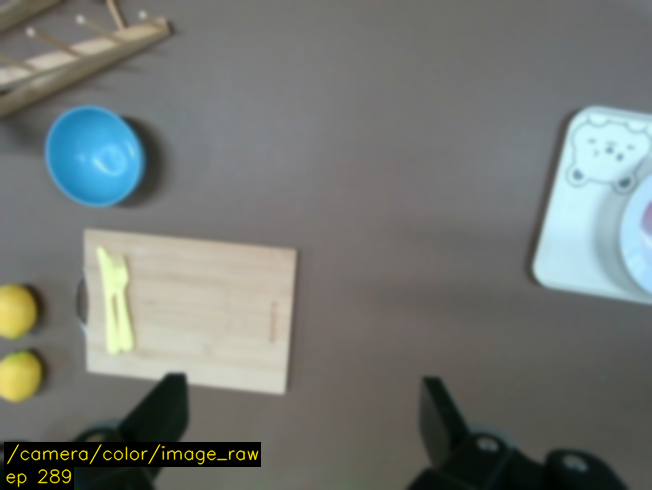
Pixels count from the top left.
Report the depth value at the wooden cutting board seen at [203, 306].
The distance between the lens and the wooden cutting board seen at [203, 306] is 0.619 metres.
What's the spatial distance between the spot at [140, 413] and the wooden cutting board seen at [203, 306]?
The estimated distance from the wooden cutting board seen at [203, 306] to the spot at [140, 413] is 0.521 metres.
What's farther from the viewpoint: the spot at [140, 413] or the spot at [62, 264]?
Comparing how far the spot at [140, 413] and the spot at [62, 264] are from the camera, the farther is the spot at [62, 264].
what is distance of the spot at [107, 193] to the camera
By my estimate, the spot at [107, 193] is 0.579 metres from the camera.
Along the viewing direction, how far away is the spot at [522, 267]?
The spot at [522, 267] sits 0.605 metres from the camera.
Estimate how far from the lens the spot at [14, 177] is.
The camera is separated from the spot at [14, 177] by 0.607 metres.
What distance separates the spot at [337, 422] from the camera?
The depth at the spot at [337, 422] is 0.659 metres.
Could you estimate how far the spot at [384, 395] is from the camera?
From the lens, the spot at [384, 395] is about 0.648 metres away.
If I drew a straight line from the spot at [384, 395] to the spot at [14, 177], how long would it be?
In the real scene, the spot at [384, 395] and the spot at [14, 177] are separated by 0.678 metres, point to point.
